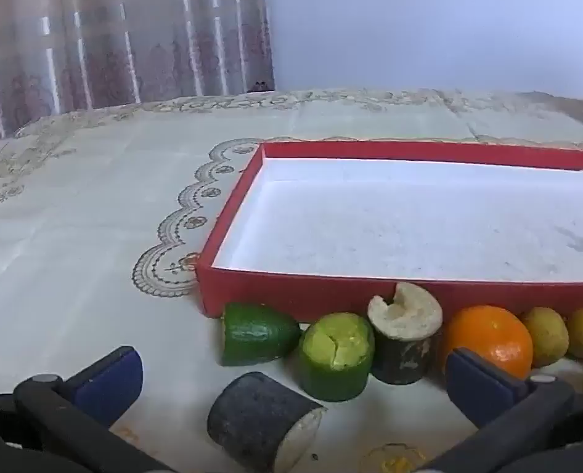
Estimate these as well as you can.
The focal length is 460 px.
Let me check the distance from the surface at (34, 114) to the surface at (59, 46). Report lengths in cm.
That's roughly 14.7 cm.
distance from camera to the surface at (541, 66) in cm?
It's roughly 99.8 cm from the lens.
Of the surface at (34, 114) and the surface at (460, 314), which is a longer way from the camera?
The surface at (34, 114), by depth.
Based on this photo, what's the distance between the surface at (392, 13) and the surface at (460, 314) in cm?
~112.7 cm
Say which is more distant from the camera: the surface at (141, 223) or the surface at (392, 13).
Farther: the surface at (392, 13)
